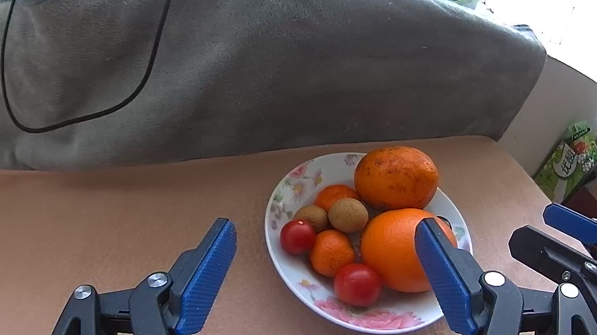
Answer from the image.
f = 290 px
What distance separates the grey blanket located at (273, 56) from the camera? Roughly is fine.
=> 21 centimeters
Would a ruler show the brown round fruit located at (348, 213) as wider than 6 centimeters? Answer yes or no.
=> no
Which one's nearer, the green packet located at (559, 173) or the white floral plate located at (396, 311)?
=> the white floral plate
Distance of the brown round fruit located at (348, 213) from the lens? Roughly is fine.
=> 20 centimeters
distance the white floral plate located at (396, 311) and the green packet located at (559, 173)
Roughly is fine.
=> 71 centimeters
